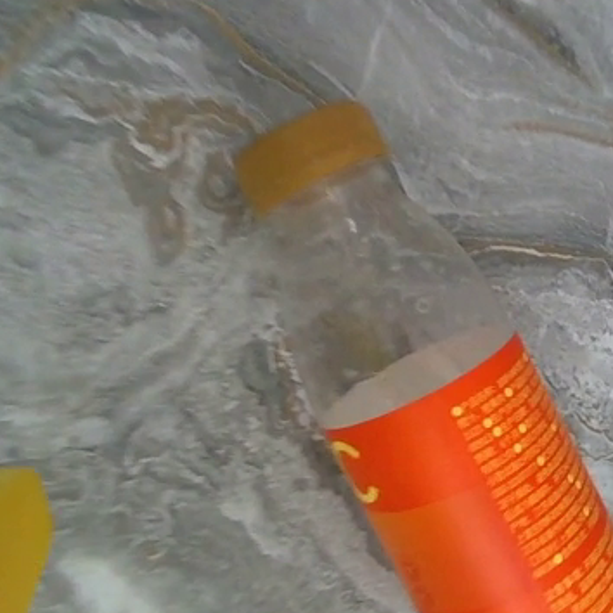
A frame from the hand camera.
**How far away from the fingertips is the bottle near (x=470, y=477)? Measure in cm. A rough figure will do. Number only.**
7

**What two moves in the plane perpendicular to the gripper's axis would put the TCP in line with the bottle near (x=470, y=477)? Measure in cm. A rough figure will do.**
right 2, then down 4

